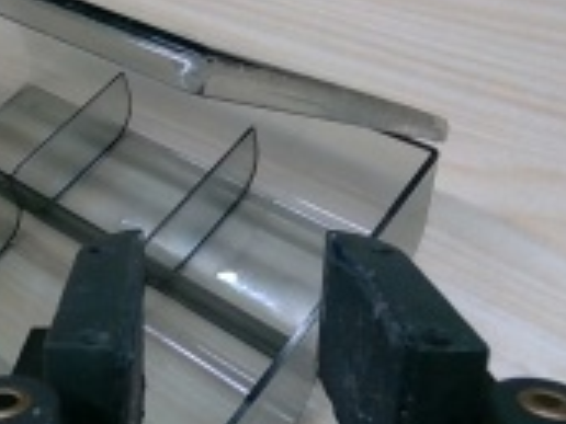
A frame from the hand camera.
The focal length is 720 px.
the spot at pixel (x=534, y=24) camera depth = 29.8 centimetres
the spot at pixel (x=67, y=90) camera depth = 29.3 centimetres
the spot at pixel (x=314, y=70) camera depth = 29.1 centimetres
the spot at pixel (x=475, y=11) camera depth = 30.6 centimetres
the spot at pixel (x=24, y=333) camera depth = 21.9 centimetres
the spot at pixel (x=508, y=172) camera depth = 25.2 centimetres
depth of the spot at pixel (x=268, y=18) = 31.5 centimetres
